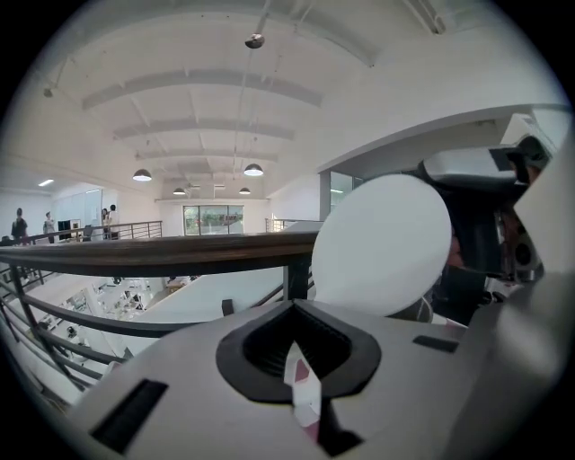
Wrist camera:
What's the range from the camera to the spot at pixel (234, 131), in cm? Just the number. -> 317.3
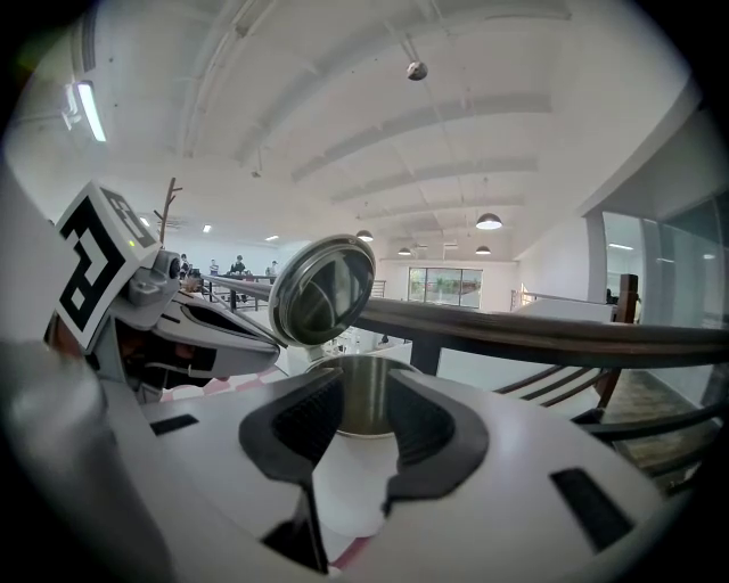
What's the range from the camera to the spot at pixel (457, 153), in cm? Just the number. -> 263.9
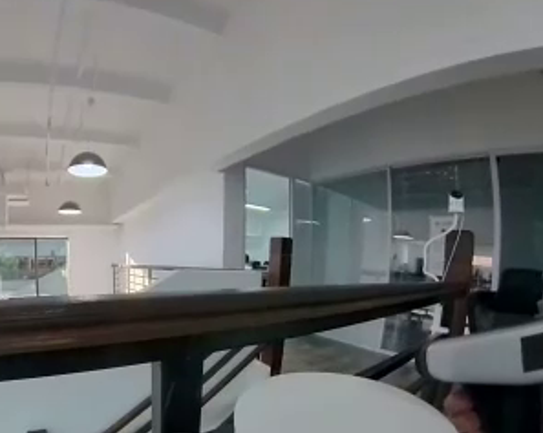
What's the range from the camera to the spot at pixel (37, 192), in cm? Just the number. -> 436.6
